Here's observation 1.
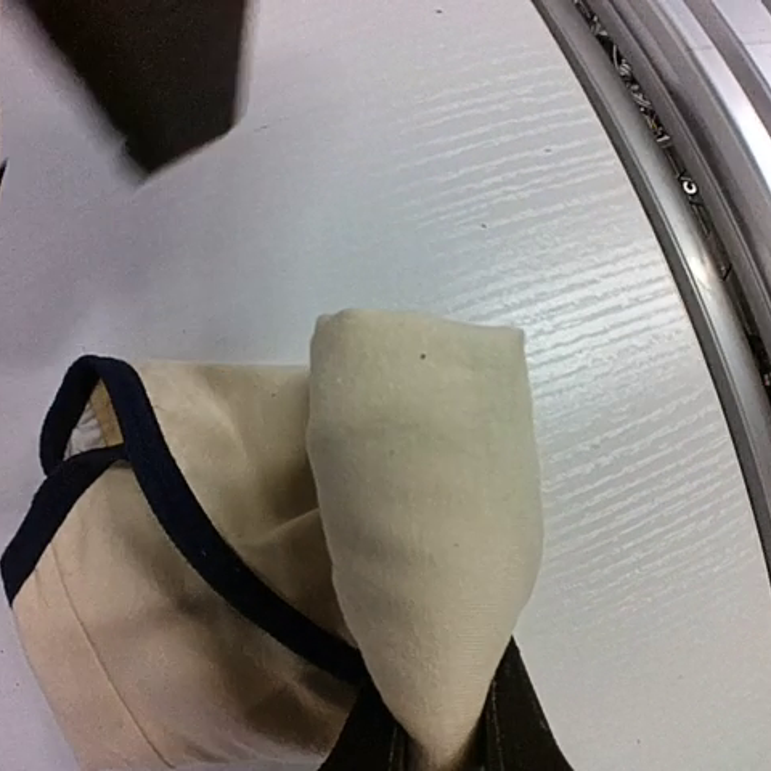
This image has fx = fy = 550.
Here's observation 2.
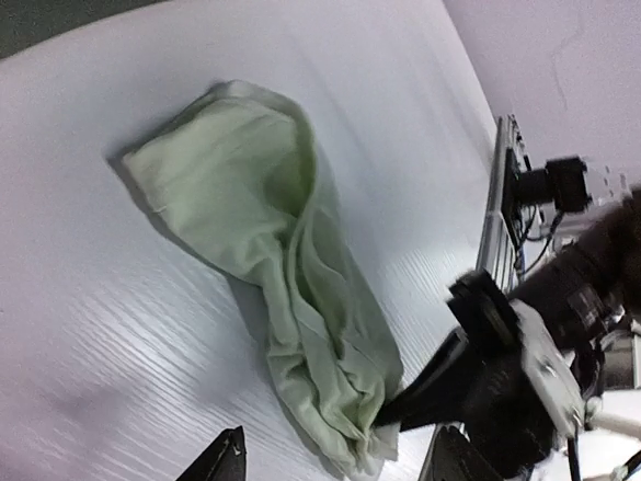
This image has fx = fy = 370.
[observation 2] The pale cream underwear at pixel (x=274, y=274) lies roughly 8.8 cm from the fingertips.
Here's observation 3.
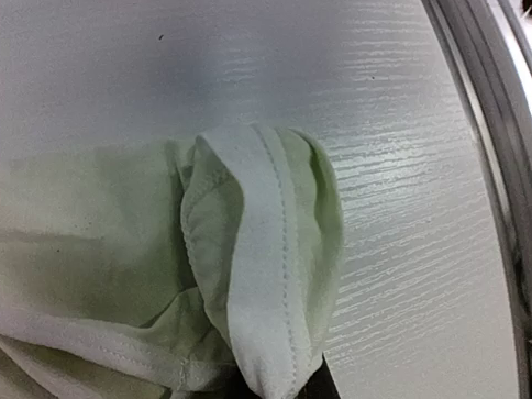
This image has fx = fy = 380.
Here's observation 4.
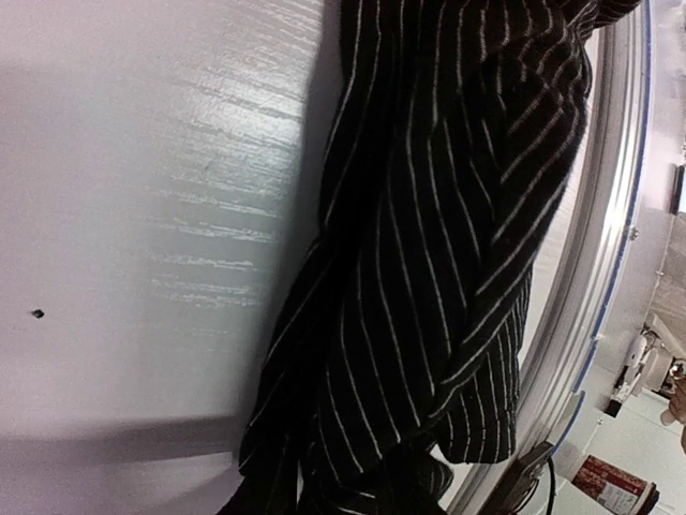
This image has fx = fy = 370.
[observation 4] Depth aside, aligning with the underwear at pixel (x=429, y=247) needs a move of 1.8 cm to the right and 6.0 cm up.
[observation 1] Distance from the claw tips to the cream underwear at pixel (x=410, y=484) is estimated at 4.4 cm.
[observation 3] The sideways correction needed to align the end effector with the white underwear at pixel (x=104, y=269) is 4.6 cm to the left.
